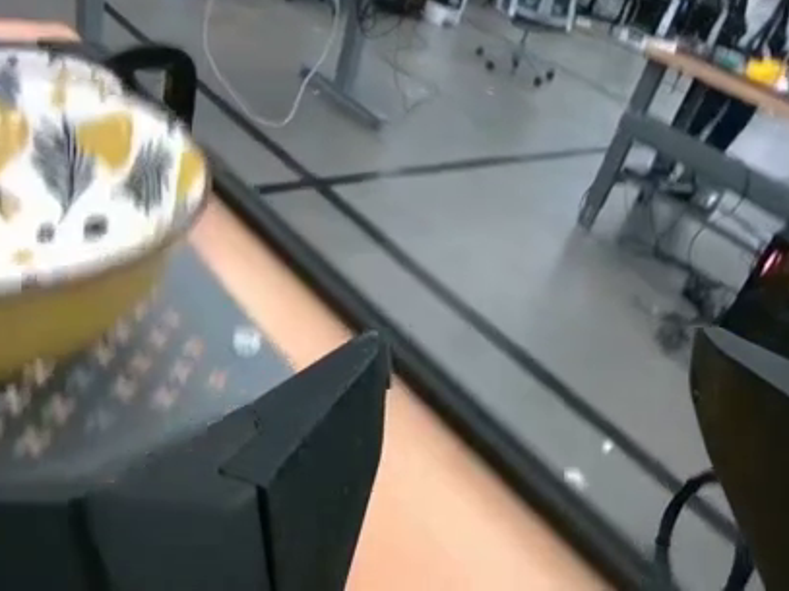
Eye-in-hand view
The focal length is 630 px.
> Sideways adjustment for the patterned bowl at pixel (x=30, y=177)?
Close to 15.5 centimetres left.
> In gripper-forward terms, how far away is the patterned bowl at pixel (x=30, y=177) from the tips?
About 10.2 centimetres along the axis.
